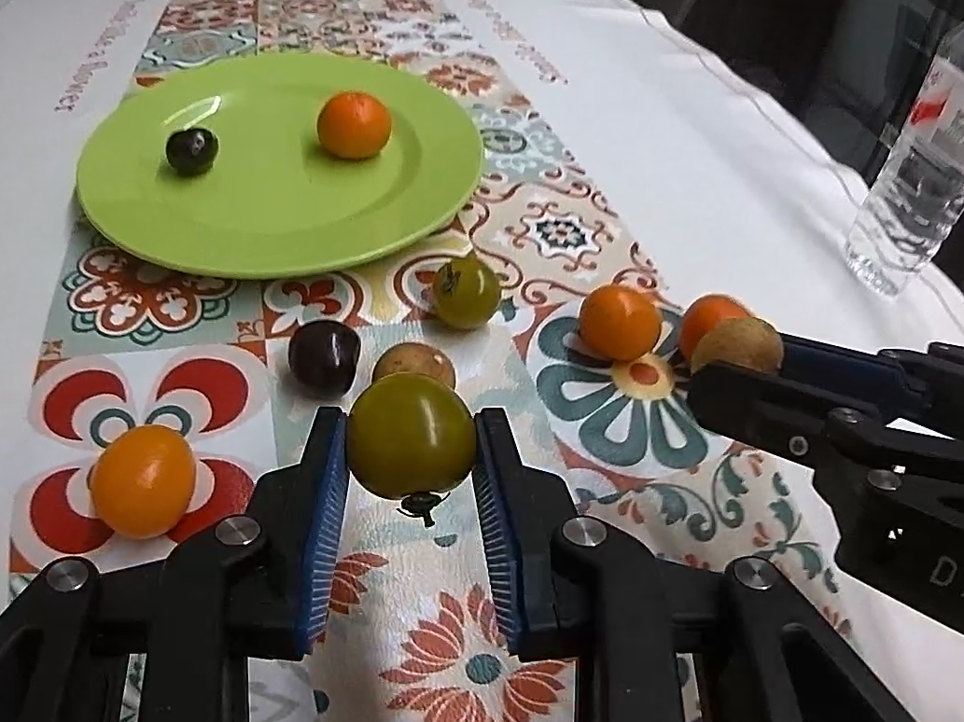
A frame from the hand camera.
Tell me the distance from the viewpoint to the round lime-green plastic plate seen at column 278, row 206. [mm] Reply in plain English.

The round lime-green plastic plate seen at column 278, row 206 lies at roughly 274mm from the camera.

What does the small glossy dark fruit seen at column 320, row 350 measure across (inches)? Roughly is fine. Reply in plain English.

The small glossy dark fruit seen at column 320, row 350 is roughly 1in across.

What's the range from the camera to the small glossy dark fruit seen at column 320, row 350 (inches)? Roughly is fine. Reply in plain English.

The small glossy dark fruit seen at column 320, row 350 sits 8in from the camera.

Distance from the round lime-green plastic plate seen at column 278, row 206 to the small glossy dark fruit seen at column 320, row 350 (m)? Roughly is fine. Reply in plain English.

Going straight from the small glossy dark fruit seen at column 320, row 350 to the round lime-green plastic plate seen at column 278, row 206 covers 0.10m.

